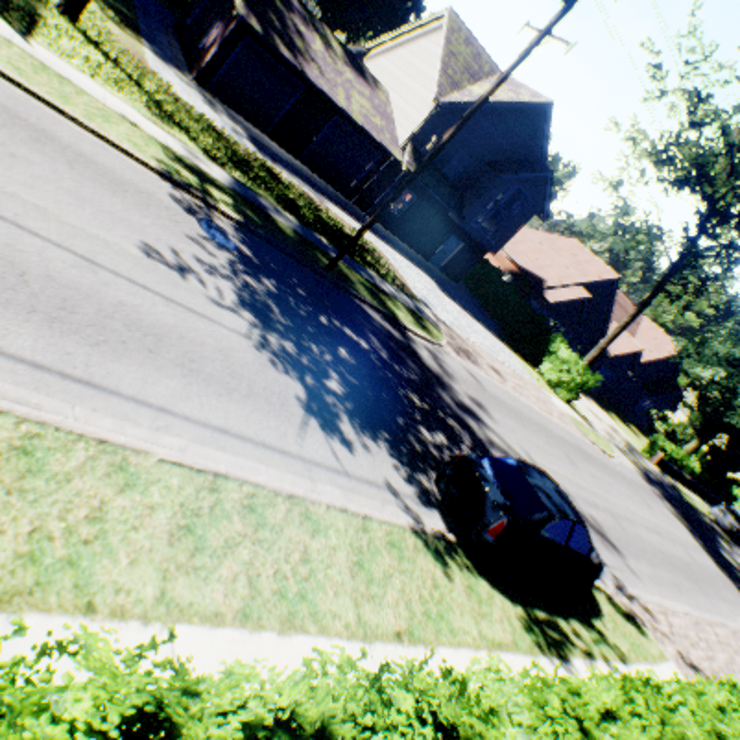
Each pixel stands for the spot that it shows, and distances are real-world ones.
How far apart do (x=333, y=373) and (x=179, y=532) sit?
6452 millimetres

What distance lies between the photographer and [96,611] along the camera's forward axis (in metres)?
5.20

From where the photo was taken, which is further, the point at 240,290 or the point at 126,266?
the point at 240,290

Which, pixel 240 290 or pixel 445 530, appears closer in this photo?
pixel 445 530

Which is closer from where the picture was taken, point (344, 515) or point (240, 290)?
point (344, 515)

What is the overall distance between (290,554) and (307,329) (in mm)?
6641

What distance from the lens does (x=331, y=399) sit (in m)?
11.6

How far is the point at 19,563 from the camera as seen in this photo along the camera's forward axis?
4.99 metres

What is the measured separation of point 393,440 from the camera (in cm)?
1239

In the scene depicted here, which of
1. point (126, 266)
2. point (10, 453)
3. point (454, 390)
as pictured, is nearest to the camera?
point (10, 453)

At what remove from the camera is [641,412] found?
57.8 meters

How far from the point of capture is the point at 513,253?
4327 cm

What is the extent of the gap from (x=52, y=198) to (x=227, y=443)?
505 centimetres

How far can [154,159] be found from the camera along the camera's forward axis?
13671 mm

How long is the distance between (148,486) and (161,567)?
0.94 meters

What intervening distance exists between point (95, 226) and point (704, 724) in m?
11.5

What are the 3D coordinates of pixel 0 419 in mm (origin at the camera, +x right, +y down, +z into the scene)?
(-3467, 432, 5753)

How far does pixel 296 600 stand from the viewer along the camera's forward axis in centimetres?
697

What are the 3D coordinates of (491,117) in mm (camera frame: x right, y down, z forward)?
(6640, -13789, 30438)

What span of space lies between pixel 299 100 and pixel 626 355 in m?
34.4

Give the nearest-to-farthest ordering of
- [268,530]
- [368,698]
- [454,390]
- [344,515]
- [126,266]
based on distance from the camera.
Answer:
[368,698]
[268,530]
[344,515]
[126,266]
[454,390]

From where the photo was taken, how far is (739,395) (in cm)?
4553

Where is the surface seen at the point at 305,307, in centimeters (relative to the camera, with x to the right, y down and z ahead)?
(-155, -157, 1422)
